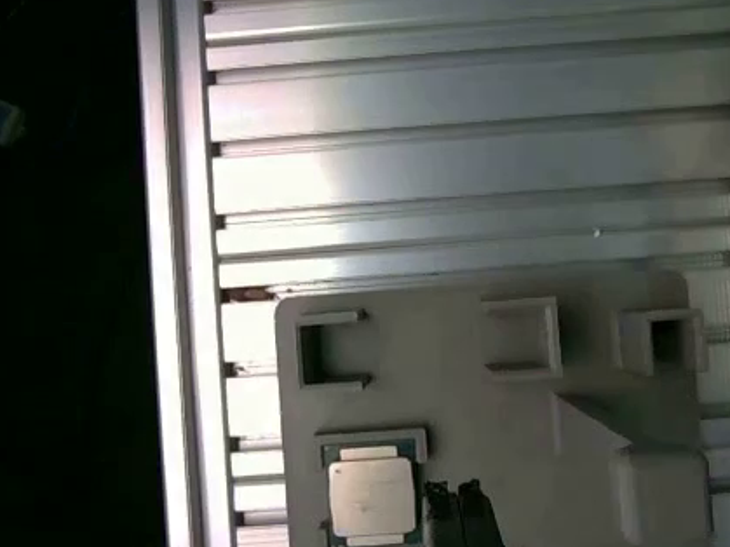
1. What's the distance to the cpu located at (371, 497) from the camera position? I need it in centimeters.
34.7 centimeters
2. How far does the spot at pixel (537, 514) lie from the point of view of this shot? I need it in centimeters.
35.5 centimeters
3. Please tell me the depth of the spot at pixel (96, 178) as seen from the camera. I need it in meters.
1.225 meters
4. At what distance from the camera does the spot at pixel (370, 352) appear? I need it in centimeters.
36.4 centimeters
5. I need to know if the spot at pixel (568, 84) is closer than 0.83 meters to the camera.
yes
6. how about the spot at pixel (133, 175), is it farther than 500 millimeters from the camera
yes
